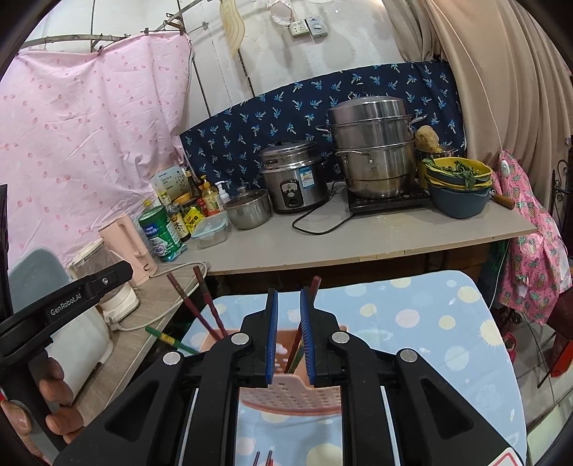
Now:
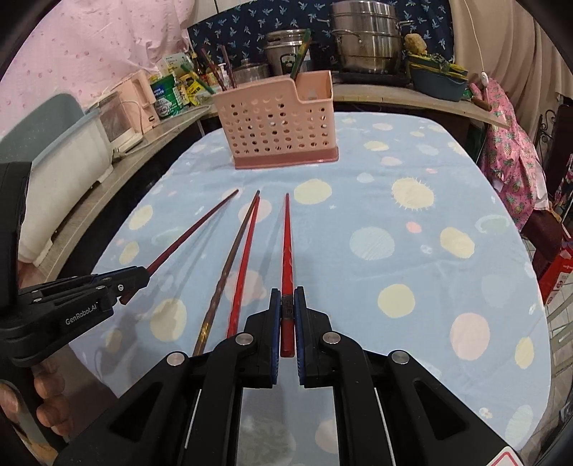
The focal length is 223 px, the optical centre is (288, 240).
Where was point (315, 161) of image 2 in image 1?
[329, 414]
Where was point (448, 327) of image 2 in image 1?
out of view
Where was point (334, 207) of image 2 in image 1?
out of view
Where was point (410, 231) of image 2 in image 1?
out of view
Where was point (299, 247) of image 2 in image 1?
out of view
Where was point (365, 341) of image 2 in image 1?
out of view
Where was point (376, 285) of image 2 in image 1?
out of view
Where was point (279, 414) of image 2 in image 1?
out of view
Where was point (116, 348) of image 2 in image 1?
out of view
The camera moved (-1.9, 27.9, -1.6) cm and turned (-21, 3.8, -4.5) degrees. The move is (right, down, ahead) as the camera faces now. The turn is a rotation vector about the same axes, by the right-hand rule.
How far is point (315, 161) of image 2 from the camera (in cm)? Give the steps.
Same point in image 1: (329, 414)
Lens distortion: too large to triangulate
Depth by eye ≈ 34.3 cm
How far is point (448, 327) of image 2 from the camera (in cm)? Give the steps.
Same point in image 1: out of view, so can't triangulate
Depth by eye ≈ 14.6 cm
